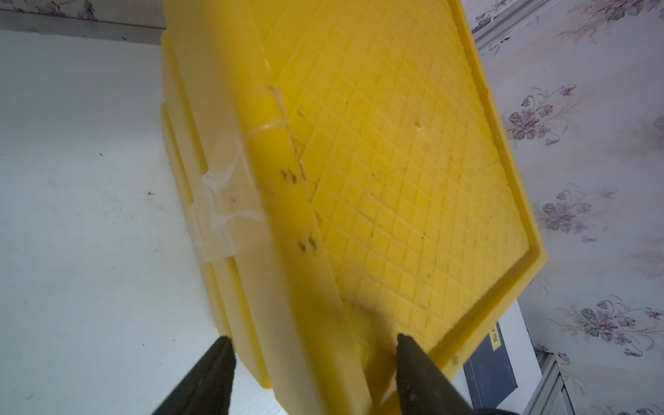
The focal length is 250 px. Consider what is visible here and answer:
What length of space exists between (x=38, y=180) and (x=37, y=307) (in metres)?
0.099

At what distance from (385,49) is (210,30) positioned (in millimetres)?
86

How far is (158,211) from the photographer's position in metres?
0.246

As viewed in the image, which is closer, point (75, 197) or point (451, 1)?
point (451, 1)

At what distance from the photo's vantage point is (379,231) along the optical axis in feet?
0.345

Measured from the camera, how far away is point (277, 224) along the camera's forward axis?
0.079 metres

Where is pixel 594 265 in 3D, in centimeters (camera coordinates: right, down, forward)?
(57.2, 11.8, 57.8)

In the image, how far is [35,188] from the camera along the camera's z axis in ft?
0.658

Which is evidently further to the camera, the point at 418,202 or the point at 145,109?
the point at 145,109

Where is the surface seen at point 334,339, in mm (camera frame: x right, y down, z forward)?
(1, 39, 80)

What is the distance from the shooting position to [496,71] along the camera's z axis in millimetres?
620

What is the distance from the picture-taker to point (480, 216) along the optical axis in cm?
15.2

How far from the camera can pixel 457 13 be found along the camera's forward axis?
181mm

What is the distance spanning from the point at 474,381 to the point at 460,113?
0.481 meters

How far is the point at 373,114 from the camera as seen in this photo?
116 millimetres

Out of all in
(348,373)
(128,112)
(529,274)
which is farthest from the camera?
(128,112)

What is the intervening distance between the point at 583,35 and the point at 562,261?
443 millimetres

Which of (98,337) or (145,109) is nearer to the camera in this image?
(98,337)

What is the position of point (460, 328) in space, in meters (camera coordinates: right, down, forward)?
(0.059, 0.053, 0.120)

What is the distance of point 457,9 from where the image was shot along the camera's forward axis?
181mm

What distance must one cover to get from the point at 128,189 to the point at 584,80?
0.785 m

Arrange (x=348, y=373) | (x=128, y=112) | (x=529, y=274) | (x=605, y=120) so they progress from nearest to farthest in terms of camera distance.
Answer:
(x=348, y=373)
(x=529, y=274)
(x=128, y=112)
(x=605, y=120)

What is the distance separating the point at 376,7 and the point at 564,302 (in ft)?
2.586
